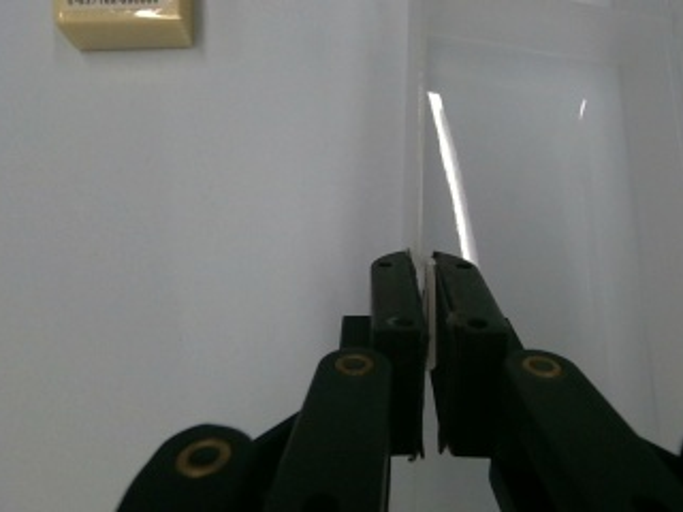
Query: Find the depth of the surface at x=225, y=344. (Unit: inches) Roughly is fine. Number only.
Result: 5
Query: What is the depth value of the surface at x=220, y=107? (Unit: inches) Roughly is fine. Number only.
Result: 5
Query: Does the surface at x=319, y=269 fall at a range of less than 2 inches from the camera? (yes/no)
Result: no
Query: So is the surface at x=575, y=112 further from the camera than 4 inches, would you say? (yes/no)
Result: yes
Query: Tell me the distance from the viewpoint to the surface at x=18, y=395. (Unit: inches) Roughly is fine. Number only.
Result: 5
Query: What depth does the camera see the surface at x=487, y=80 at? (Unit: inches) Roughly is fine. Number only.
Result: 5
Query: Let me know the depth of the surface at x=67, y=35. (Unit: inches) Roughly is fine. Number only.
Result: 5
Query: Between the surface at x=67, y=35 and the surface at x=18, y=395, how far is it? (Unit: inches) Roughly is fine. Number only.
Result: 4
